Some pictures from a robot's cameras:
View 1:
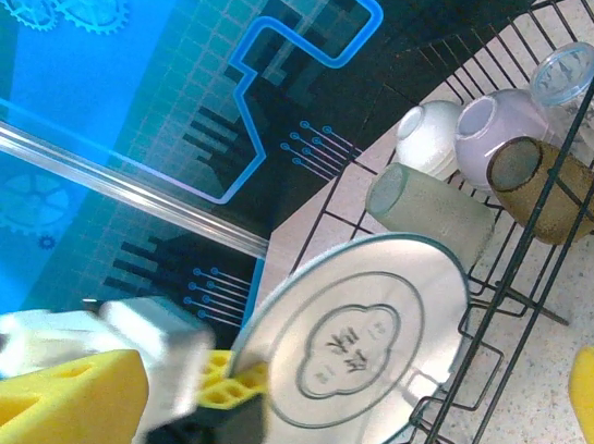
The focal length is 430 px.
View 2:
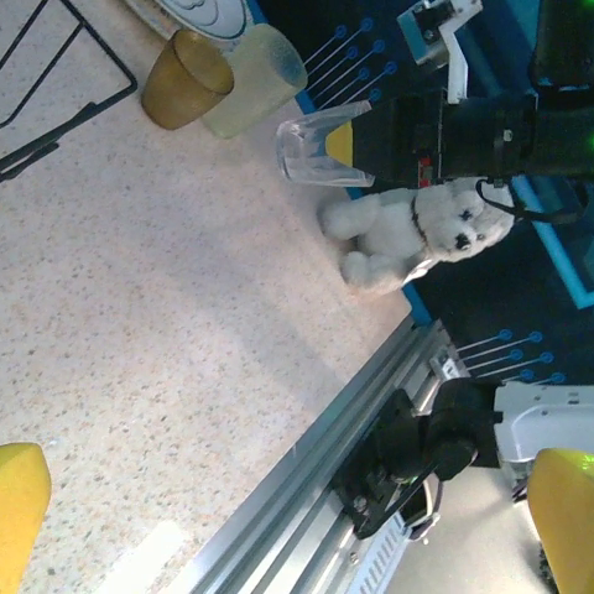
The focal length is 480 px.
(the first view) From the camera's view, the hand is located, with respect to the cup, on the left.
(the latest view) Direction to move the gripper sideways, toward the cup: left.
